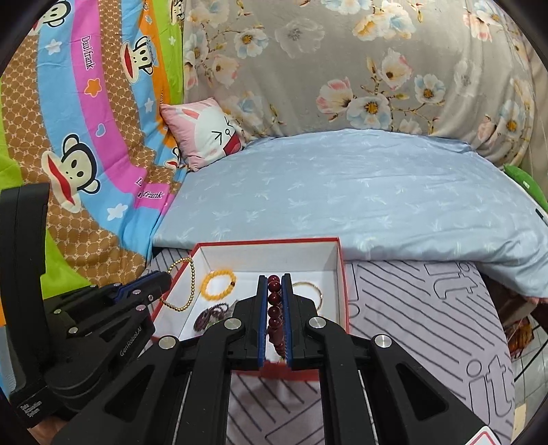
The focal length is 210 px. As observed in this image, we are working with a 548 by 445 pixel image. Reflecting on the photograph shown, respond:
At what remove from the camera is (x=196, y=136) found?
80.5 cm

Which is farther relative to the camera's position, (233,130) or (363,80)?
(233,130)

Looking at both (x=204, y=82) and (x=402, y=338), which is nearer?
(x=402, y=338)

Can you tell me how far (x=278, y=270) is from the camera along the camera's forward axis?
1.130 ft

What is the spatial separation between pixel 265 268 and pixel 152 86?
0.832m

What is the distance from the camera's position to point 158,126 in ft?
2.373

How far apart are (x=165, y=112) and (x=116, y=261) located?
68.2 cm

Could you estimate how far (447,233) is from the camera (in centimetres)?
29.3

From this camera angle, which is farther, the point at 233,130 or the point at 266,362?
the point at 233,130

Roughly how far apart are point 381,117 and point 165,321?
3.628 ft

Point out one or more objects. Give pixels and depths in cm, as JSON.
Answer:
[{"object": "pink rabbit cushion", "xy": [209, 132], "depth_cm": 84.3}, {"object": "lilac line-patterned sheet", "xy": [428, 308], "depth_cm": 22.4}]

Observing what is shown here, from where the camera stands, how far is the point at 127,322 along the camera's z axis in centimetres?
8.9

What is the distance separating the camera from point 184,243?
417 mm

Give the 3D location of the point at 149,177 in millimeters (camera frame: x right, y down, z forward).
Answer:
(-427, -179, 618)

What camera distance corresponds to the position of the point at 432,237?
0.955ft

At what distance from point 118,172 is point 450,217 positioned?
2.880ft

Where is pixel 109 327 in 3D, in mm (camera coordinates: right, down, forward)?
(-86, 51, 77)

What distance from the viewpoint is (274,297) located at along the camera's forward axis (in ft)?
0.384
